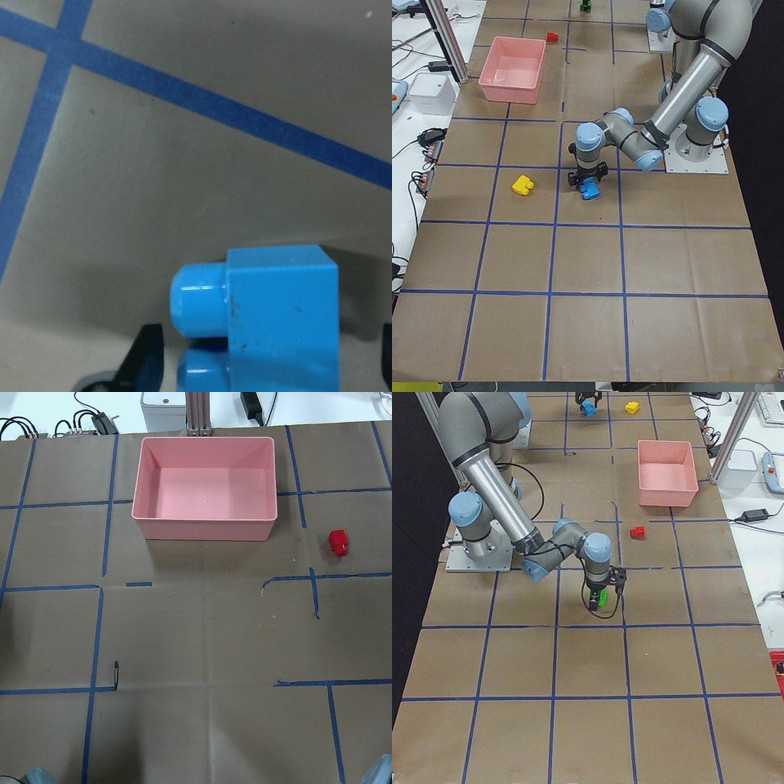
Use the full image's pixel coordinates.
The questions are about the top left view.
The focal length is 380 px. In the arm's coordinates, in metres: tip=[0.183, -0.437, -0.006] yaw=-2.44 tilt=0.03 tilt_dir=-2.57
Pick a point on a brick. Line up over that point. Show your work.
Brick: pixel (269, 318)
Spot straight below the gripper: (275, 332)
Error right in the image ~ -0.006 m
Error up in the image ~ 0.024 m
Image right, in the arm's axes = (cos(yaw), sin(yaw)) = (cos(-2.44), sin(-2.44)) = (-0.764, -0.645)
Image up, in the arm's axes = (-sin(yaw), cos(yaw)) = (0.645, -0.764)
Move = error right * image right + error up * image up = -0.006 * (-0.764, -0.645) + 0.024 * (0.645, -0.764) = (0.020, -0.014) m
Goal = tip + move = (0.183, -0.437) + (0.020, -0.014) = (0.203, -0.451) m
Distance to move = sqrt(0.020**2 + (-0.014)**2) = 0.024 m
Lined up to begin with (within 0.02 m)? 0.024 >= 0.02, so no
